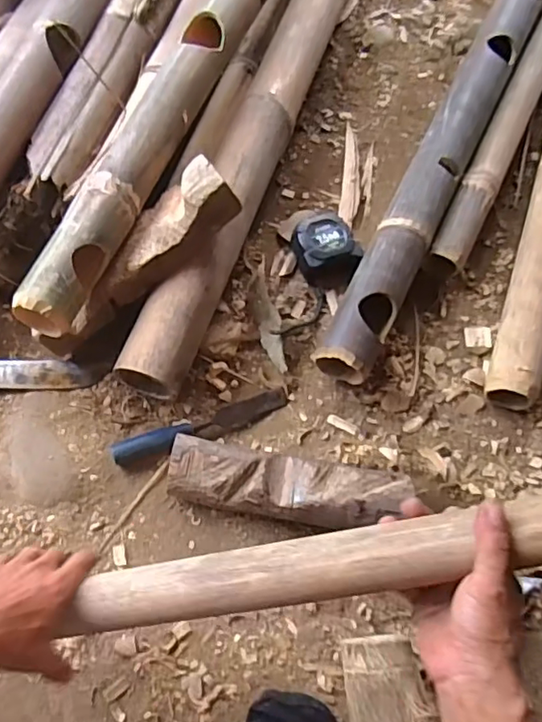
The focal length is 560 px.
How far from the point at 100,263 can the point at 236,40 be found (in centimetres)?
38.9

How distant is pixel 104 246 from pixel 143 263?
49mm

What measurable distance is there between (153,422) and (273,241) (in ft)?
1.025

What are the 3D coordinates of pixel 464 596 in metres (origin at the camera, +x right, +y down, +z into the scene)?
(0.130, 0.165, 0.404)

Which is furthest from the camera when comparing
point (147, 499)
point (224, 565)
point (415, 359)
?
point (415, 359)

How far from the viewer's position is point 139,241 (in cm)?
66.4

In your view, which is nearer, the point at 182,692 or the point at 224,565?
the point at 224,565

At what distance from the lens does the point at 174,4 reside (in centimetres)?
86.0

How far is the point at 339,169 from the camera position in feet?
2.855

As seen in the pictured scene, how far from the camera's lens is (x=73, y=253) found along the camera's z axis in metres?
0.596

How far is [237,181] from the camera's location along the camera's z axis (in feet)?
2.392

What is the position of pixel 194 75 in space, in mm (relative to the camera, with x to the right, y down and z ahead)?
(-104, -363, 718)

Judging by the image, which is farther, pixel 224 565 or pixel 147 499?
pixel 147 499

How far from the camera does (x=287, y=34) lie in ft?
2.780

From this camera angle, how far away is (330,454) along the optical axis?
27.17 inches

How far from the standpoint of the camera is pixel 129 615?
1.441ft

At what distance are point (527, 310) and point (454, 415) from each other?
6.17 inches

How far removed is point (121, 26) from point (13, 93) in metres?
0.204

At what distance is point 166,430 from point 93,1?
2.074 ft

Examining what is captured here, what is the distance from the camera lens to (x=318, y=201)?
84.6cm

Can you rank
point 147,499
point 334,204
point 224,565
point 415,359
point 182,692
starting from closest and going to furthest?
1. point 224,565
2. point 182,692
3. point 147,499
4. point 415,359
5. point 334,204

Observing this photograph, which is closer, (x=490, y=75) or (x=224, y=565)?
(x=224, y=565)

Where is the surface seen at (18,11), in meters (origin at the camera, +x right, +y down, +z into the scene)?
(-0.383, -0.521, 0.812)
